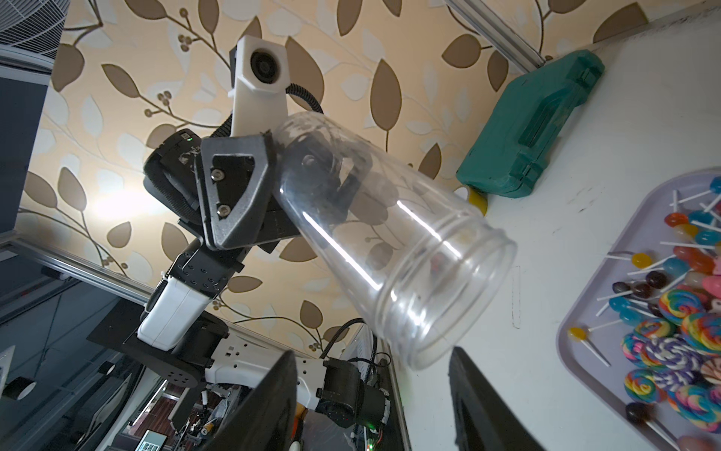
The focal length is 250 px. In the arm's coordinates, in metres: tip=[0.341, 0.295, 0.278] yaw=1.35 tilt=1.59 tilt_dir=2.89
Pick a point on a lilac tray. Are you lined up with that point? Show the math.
Lilac tray: pixel (647, 230)
Spot straight below the gripper: below the image
Gap right in the image ≈ 0.125 m
Gap up in the image ≈ 0.164 m
Image right, in the arm's axes = (cos(yaw), sin(yaw)) = (cos(1.35), sin(1.35)) = (0.219, 0.976)
Image up, in the arm's axes = (-sin(yaw), cos(yaw)) = (-0.976, 0.219)
Move = gap right × image right + gap up × image up = 0.125 × (0.219, 0.976) + 0.164 × (-0.976, 0.219) = (-0.133, 0.158) m
Goal = tip + move = (0.341, 0.295) + (-0.133, 0.158) = (0.208, 0.453) m
Distance to move = √((-0.133)² + 0.158²) = 0.207 m
Lined up (within 0.02 m)? 0.207 ≥ 0.02, so no
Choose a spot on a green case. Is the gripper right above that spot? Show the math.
Green case: pixel (504, 163)
Spot straight below the gripper: below the image
Gap right in the image ≈ 0.115 m
Gap up in the image ≈ 0.372 m
Image right, in the arm's axes = (cos(yaw), sin(yaw)) = (cos(1.35), sin(1.35)) = (0.219, 0.976)
Image up, in the arm's axes = (-sin(yaw), cos(yaw)) = (-0.976, 0.219)
Move = gap right × image right + gap up × image up = 0.115 × (0.219, 0.976) + 0.372 × (-0.976, 0.219) = (-0.338, 0.194) m
Goal = tip + move = (0.341, 0.295) + (-0.338, 0.194) = (0.003, 0.489) m
Distance to move = √((-0.338)² + 0.194²) = 0.390 m
Lined up (within 0.02 m)? 0.390 ≥ 0.02, so no
